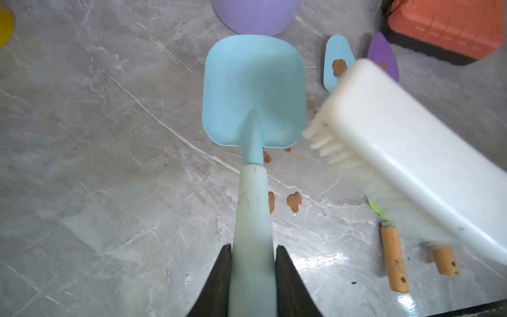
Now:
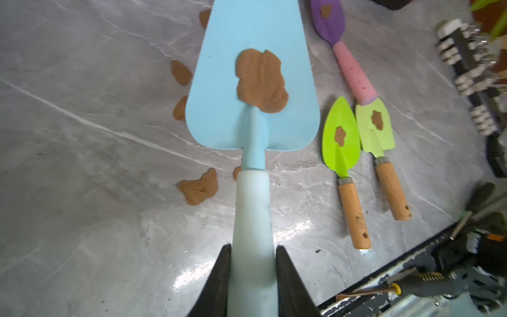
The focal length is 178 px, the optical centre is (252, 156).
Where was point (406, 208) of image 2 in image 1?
[453, 264]
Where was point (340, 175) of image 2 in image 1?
[382, 217]
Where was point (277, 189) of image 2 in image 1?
[322, 219]
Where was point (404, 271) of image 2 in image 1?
out of view
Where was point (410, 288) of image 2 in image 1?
out of view
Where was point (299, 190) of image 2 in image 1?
[342, 223]
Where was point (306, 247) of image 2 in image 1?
[343, 276]
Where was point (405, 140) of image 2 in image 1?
hidden
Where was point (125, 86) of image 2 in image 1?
hidden
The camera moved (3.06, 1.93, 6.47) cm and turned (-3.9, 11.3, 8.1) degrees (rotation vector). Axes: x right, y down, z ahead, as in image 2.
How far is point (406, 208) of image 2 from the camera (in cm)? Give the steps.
Same point in image 1: (453, 264)
Lens distortion: small, but non-square pixels can throw off triangulation
Estimated depth ≈ 25.7 cm
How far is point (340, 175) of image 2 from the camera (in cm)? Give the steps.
Same point in image 1: (382, 217)
Lens distortion: small
With the camera's turn undone = (382, 217) rotated by (3.9, -11.3, -8.1) degrees = (338, 184)
Disparity in y = 184 - 175 = 9 px, too small to triangulate
Estimated depth ≈ 26.2 cm
